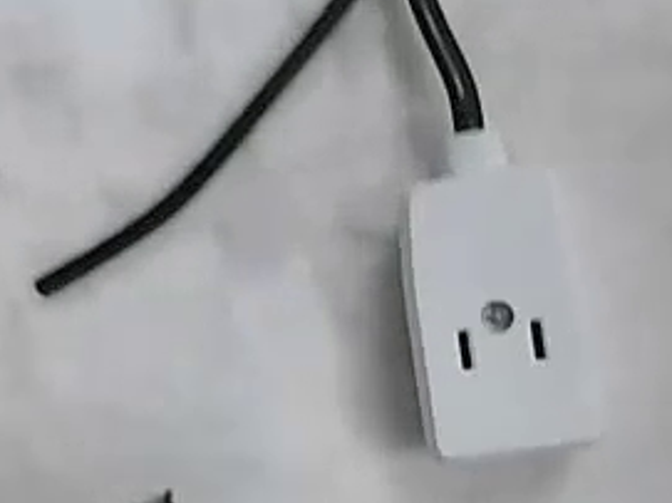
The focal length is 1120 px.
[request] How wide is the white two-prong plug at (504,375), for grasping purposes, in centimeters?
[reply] My estimate is 2.6 cm.
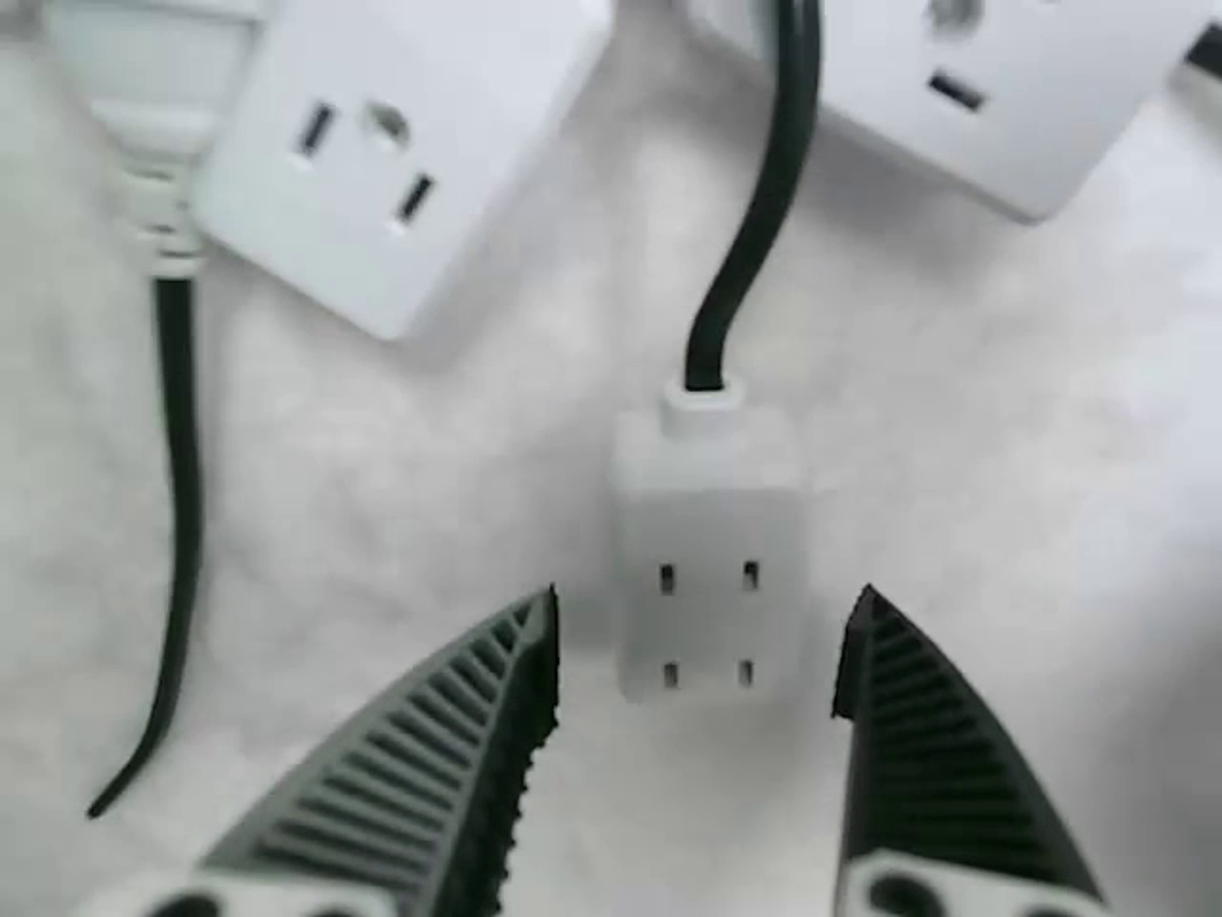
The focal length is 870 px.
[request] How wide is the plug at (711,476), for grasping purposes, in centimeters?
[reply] My estimate is 2.3 cm.
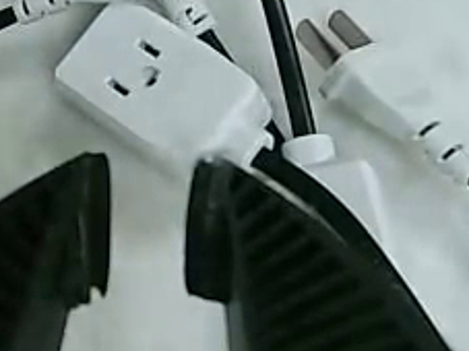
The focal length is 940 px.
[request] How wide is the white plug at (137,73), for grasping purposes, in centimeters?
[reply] My estimate is 2.9 cm.
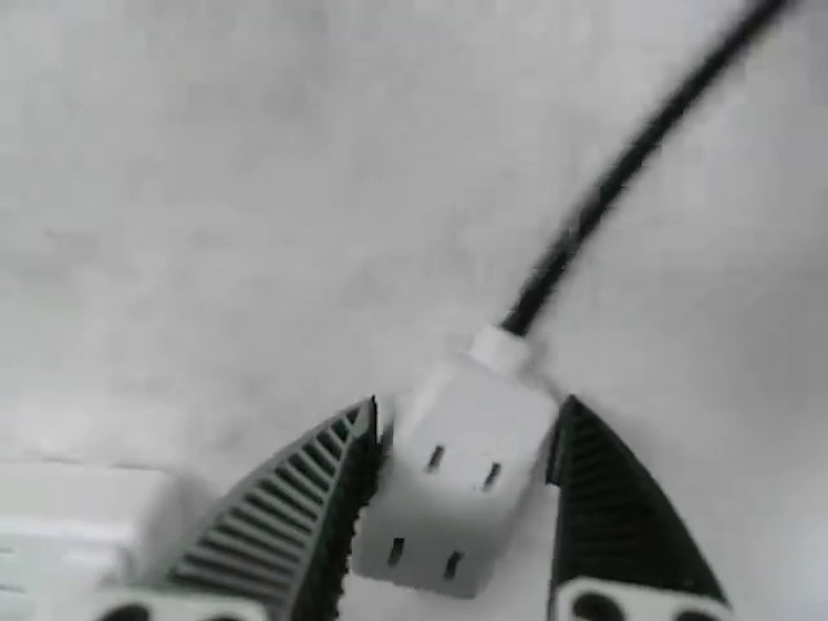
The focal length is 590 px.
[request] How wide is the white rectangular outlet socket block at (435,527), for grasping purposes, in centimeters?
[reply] My estimate is 2.9 cm.
